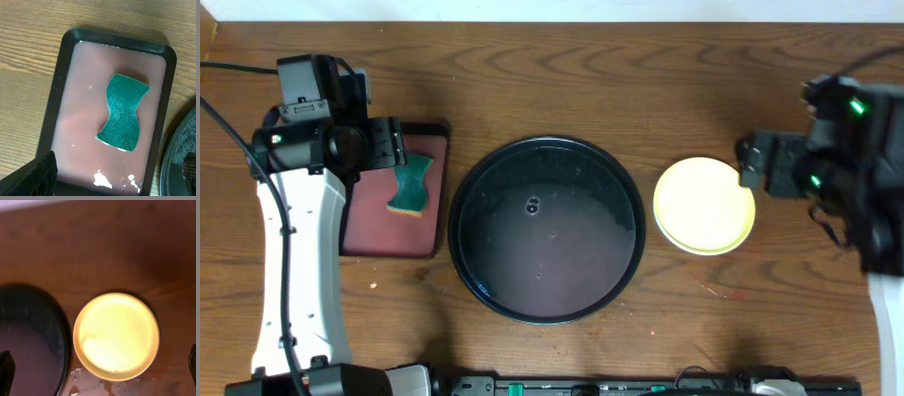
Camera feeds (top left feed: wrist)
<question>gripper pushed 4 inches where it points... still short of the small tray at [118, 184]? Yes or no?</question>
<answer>Yes.</answer>
